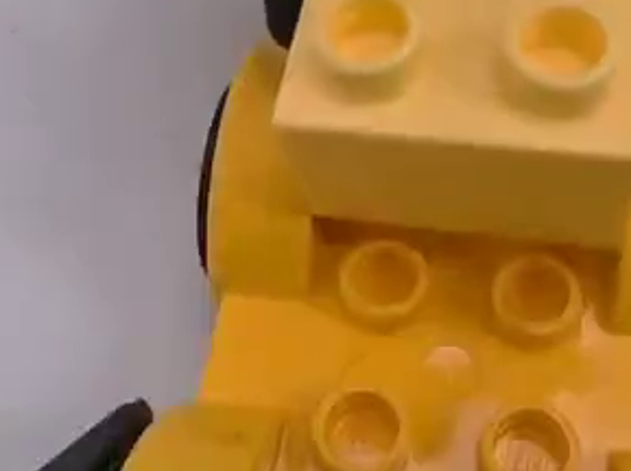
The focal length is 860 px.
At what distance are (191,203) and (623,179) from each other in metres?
0.067

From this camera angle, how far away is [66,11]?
14.1 centimetres

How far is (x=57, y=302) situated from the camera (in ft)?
0.382

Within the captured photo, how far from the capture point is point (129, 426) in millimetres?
90

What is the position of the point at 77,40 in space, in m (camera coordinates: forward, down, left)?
(0.138, -0.031, 0.037)

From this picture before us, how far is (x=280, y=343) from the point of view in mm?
91

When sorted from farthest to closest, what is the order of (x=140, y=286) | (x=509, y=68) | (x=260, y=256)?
(x=140, y=286)
(x=260, y=256)
(x=509, y=68)

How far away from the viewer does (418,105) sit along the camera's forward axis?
73mm

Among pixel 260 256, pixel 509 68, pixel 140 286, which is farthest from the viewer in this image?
pixel 140 286

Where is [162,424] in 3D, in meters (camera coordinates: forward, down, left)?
(0.086, 0.018, 0.014)

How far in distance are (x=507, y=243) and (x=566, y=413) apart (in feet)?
0.060

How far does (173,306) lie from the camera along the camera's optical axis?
0.376 feet

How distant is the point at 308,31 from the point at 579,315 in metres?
0.038

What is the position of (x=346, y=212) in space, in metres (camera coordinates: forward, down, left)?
(0.088, -0.002, -0.003)

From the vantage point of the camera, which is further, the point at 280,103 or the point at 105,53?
the point at 105,53

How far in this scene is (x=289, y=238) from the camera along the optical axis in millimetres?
91

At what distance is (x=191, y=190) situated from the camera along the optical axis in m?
0.123

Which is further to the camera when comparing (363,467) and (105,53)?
(105,53)

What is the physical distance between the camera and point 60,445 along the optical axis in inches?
4.23

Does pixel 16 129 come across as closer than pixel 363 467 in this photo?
No

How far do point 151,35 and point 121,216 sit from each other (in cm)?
3.3

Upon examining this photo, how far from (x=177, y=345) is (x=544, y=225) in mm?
52

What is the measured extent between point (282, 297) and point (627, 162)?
0.131 feet
